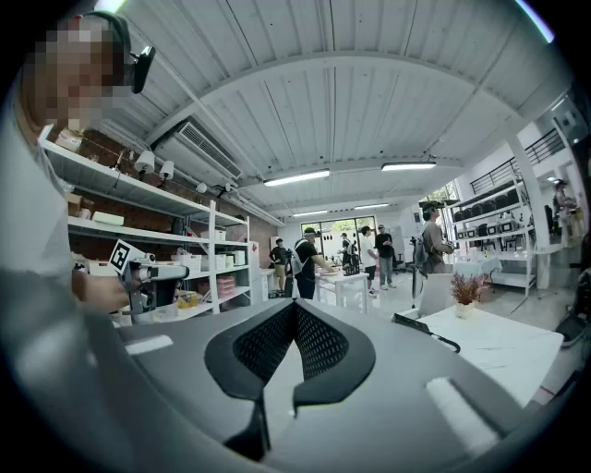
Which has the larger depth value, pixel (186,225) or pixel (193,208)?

pixel (186,225)

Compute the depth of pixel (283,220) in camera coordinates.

5.79 m

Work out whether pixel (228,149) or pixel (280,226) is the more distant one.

pixel (280,226)

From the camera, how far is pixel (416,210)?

4.96 m

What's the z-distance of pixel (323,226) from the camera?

5.63 m

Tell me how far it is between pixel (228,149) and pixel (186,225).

1.41 m

